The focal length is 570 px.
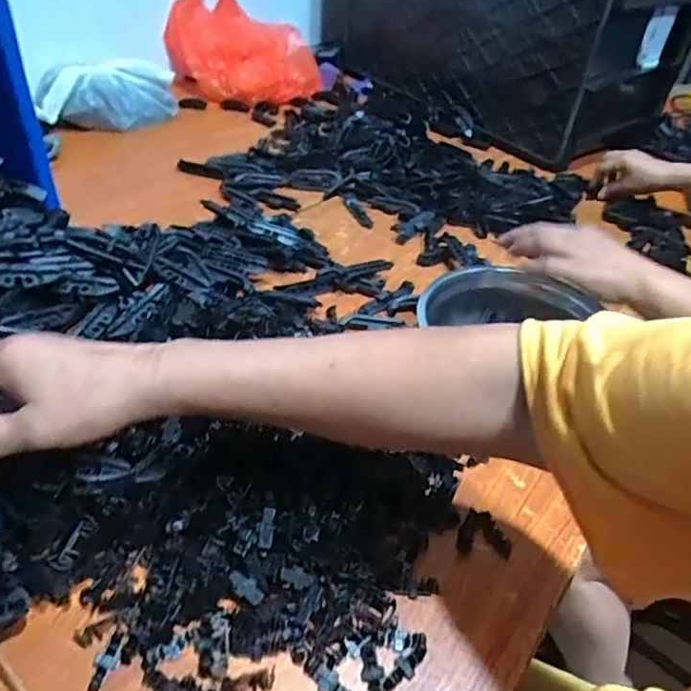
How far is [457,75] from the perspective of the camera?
1066 millimetres

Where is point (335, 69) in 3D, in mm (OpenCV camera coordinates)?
(-22, -596, 1212)

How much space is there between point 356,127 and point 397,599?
2.509ft

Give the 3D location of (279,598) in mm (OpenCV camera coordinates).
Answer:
(-42, 162, 377)

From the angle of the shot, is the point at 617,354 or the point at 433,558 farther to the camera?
the point at 433,558

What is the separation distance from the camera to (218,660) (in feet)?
1.16

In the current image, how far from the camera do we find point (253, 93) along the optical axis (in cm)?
108.9

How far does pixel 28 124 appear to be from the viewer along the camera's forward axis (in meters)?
0.52

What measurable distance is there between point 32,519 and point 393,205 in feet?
1.95

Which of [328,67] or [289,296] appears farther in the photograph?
[328,67]

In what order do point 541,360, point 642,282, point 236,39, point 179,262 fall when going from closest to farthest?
1. point 541,360
2. point 642,282
3. point 179,262
4. point 236,39

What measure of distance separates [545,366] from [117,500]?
29.4cm

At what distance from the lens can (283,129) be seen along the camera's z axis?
0.99 m

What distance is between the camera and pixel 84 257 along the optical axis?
55.2 cm

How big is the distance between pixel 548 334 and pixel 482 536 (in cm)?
18.8

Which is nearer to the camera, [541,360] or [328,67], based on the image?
[541,360]

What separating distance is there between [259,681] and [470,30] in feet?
3.62

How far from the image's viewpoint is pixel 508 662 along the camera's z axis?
0.37m

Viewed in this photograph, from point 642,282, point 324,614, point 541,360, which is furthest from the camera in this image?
point 642,282

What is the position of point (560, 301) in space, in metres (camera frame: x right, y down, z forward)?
(0.235, -0.048, 0.614)

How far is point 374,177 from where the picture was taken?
0.85 metres

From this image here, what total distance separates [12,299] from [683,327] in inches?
20.19

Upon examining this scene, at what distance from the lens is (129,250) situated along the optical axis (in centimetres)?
56.0
